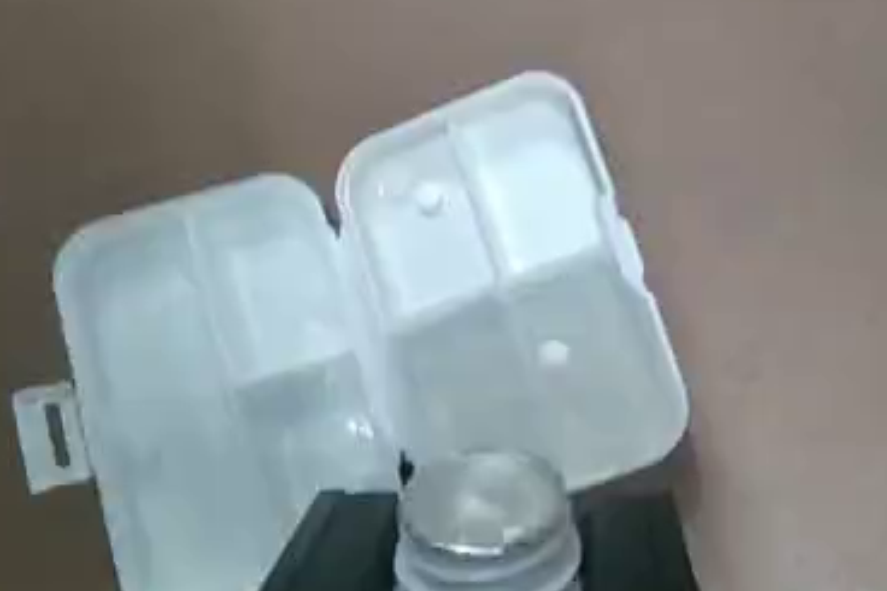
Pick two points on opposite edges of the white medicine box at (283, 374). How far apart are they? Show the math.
True size ≈ 16.3 cm
Edges: (24, 463), (638, 253)
Apparent size = √((638 - 24)² + (463 - 253)²) = 649 px
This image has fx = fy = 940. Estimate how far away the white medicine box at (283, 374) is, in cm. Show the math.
Depth = focal length · true size / apparent size = 940 · 16.3 / 649 = 23.6 cm
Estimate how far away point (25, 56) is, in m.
0.295
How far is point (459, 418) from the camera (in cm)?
24.8
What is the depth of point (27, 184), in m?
0.287
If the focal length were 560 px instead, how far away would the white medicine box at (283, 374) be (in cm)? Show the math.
Depth = focal length · true size / apparent size = 560 · 16.3 / 649 = 14.1 cm
